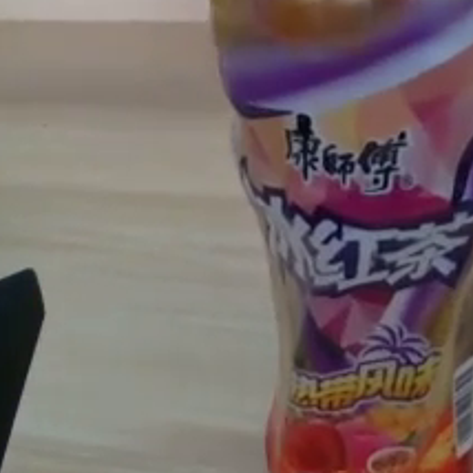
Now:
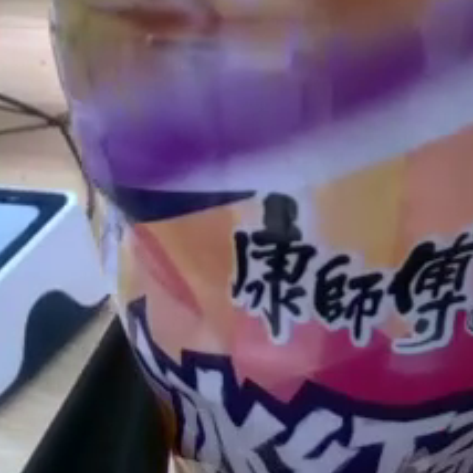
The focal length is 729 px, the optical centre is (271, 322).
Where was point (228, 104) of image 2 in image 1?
moved
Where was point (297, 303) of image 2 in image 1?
moved
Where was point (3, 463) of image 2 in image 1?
out of view
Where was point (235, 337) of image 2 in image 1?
moved
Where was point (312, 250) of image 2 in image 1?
moved
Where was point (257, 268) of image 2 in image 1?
moved
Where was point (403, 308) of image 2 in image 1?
moved
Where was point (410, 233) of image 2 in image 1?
moved
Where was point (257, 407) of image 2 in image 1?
on the gripper
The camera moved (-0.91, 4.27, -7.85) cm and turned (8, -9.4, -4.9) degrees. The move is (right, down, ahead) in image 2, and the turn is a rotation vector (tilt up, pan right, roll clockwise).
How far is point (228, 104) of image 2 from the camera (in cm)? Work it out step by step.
Match in image 1: it moved, so can't triangulate
Estimated depth ≈ 6.1 cm
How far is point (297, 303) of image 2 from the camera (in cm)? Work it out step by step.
Match in image 1: it moved, so can't triangulate
Estimated depth ≈ 7.1 cm
